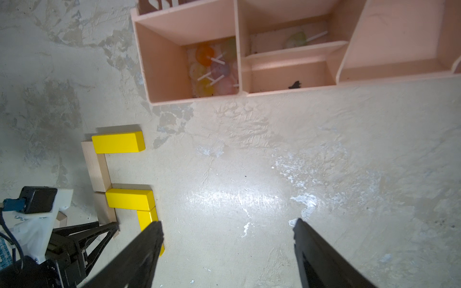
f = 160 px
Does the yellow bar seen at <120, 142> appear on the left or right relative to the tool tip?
left
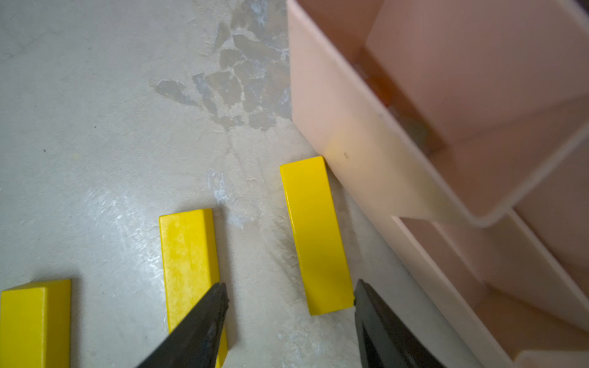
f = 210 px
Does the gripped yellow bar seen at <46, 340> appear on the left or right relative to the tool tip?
left
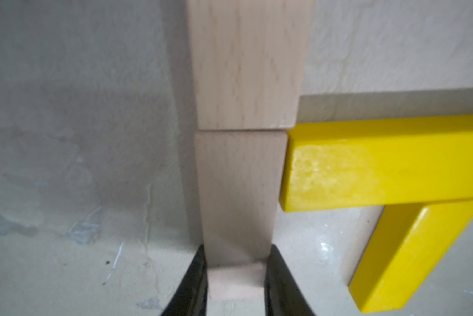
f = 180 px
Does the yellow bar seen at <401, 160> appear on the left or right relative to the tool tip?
right
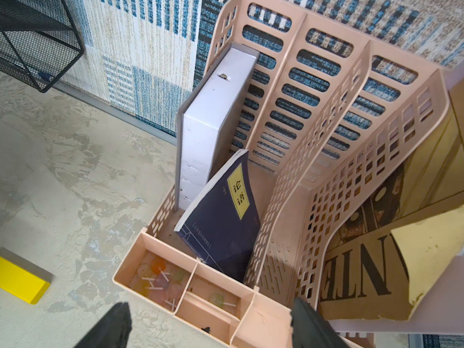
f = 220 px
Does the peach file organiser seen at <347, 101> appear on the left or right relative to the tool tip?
right
